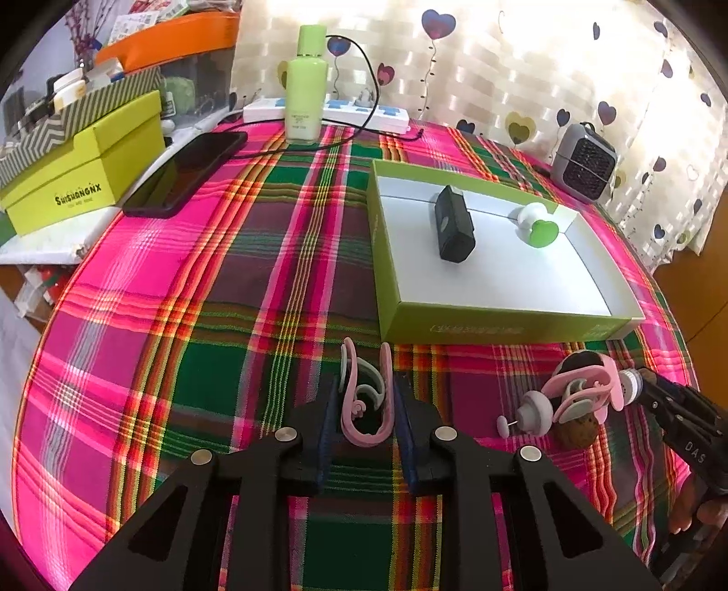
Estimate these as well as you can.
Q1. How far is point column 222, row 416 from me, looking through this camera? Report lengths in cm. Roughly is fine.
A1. 11 centimetres, roughly.

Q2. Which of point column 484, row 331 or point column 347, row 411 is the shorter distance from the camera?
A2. Point column 347, row 411 is in front.

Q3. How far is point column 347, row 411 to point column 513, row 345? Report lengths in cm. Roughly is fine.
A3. It comes to 12 centimetres.

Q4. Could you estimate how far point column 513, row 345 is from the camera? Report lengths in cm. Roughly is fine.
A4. That's 16 centimetres.

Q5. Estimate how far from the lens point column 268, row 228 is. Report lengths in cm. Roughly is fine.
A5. Maybe 19 centimetres.

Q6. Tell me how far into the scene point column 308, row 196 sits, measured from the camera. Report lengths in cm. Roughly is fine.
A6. I'd say 22 centimetres.

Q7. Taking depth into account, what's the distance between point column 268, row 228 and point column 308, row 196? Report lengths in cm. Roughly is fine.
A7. Approximately 5 centimetres.

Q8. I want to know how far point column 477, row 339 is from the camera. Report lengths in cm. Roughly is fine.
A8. 15 centimetres from the camera.

